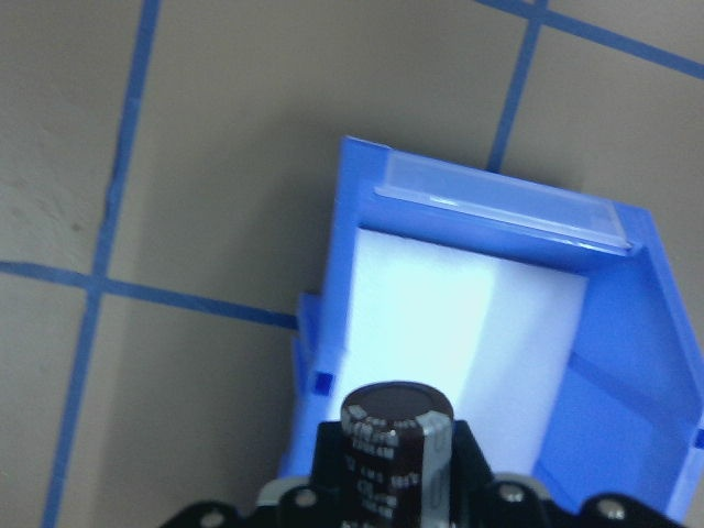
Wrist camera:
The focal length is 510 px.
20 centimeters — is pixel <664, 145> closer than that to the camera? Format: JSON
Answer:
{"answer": false}
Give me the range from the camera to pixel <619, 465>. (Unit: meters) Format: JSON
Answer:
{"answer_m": 0.308}
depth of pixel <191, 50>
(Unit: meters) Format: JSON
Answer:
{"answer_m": 0.309}
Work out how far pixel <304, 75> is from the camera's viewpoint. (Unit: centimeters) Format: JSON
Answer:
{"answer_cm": 32.1}
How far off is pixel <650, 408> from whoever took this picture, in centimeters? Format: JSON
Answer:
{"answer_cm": 29.5}
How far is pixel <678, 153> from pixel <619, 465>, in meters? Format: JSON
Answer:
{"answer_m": 0.225}
